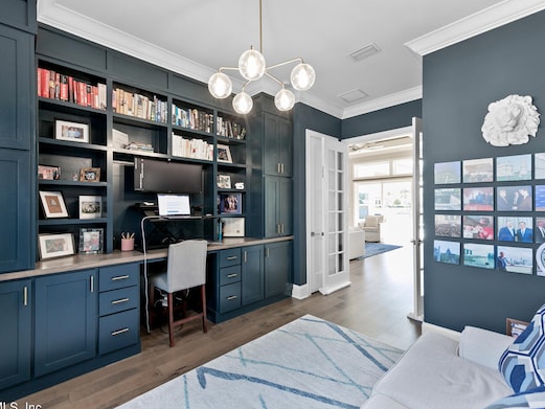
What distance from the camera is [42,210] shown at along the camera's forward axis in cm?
221

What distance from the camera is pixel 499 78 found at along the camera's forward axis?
2.37m

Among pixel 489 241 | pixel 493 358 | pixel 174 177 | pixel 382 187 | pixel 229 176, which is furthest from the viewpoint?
pixel 382 187

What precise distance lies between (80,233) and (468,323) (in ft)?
12.0

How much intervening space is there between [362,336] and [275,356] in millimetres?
962

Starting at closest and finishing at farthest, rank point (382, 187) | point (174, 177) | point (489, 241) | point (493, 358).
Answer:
point (493, 358) < point (489, 241) < point (174, 177) < point (382, 187)

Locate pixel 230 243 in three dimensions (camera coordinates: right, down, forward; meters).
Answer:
(-0.51, 0.46, 3.20)

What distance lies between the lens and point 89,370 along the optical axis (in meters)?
2.06

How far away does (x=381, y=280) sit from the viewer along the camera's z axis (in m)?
4.71

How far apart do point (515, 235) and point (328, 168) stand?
237 cm

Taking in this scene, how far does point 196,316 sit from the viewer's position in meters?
2.71

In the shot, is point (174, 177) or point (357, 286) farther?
point (357, 286)

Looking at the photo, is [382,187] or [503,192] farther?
[382,187]

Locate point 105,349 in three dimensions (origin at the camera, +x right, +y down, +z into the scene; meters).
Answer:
(-1.38, 1.19, 2.12)

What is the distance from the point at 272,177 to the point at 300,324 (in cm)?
186

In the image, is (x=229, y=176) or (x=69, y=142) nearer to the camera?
(x=69, y=142)

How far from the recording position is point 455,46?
258 cm

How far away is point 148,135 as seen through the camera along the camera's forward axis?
3.00 meters

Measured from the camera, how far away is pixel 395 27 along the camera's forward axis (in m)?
2.49

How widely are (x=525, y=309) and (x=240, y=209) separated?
3001mm

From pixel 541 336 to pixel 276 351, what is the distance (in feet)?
5.80

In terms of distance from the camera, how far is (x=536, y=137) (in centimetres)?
221

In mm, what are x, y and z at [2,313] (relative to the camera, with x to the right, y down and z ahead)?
(-1785, 718, 1678)
